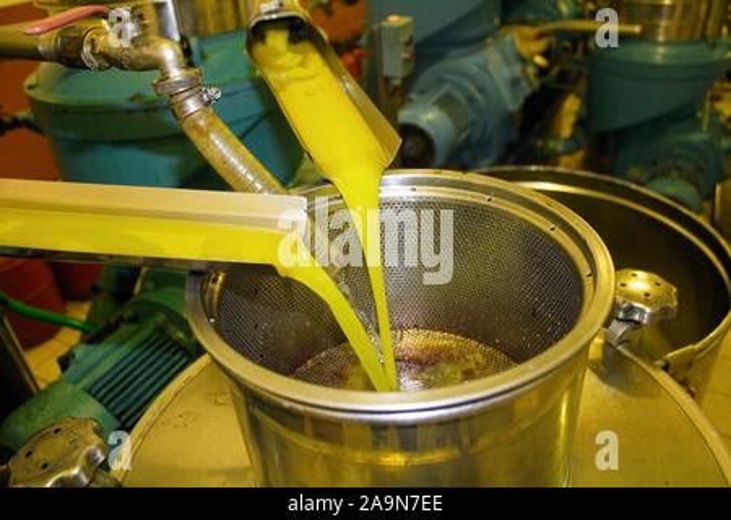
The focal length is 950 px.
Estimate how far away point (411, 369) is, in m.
1.044
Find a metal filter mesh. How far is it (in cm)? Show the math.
Location: (426, 319)
Endpoints: (218, 332), (582, 280)
Apparent span = sqrt((582 - 218)^2 + (332 - 280)^2) = 368 px
True span ≈ 38.9 cm
Depth = focal length * true span / apparent span = 950 * 38.9 / 368 = 100.4 cm
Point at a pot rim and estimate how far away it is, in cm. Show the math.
Location: (436, 395)
Endpoints: (234, 379), (611, 268)
Apparent span = sqrt((611 - 234)^2 + (379 - 268)^2) = 393 px
True span ≈ 30.6 cm
Depth = focal length * true span / apparent span = 950 * 30.6 / 393 = 74.0 cm
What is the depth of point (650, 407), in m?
0.951
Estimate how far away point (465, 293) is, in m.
1.034
